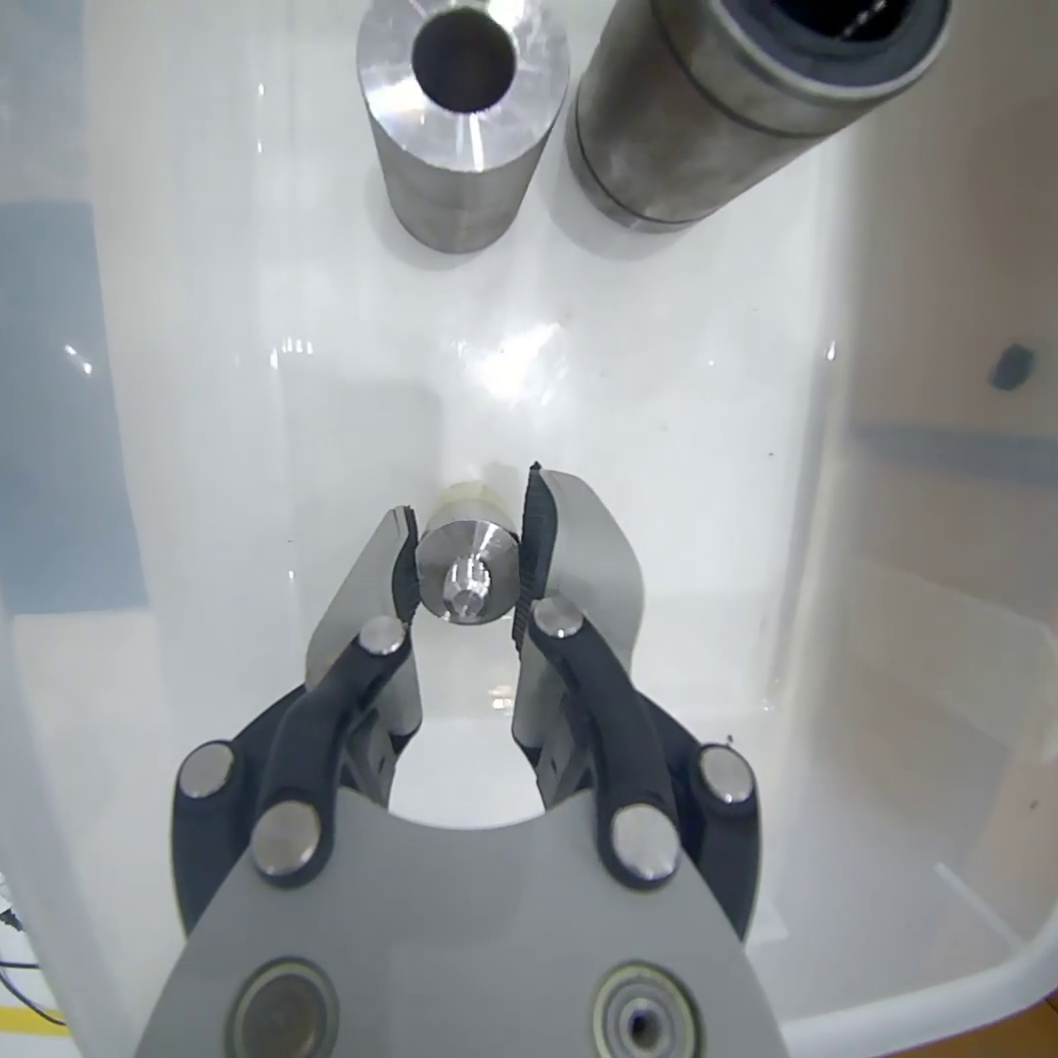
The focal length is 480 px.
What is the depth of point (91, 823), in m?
0.176
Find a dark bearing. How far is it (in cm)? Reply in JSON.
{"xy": [744, 102], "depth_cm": 7.3}
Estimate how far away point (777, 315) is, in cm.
14.3
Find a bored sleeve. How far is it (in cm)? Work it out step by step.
Pixel: (464, 118)
Edge pixels: (371, 127), (551, 127)
Apparent span = 551 − 371 = 180 px
Real span ≈ 3.2 cm
Distance = focal length × real span / apparent span = 480 × 3.2 / 180 = 8.5 cm
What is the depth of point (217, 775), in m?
0.067
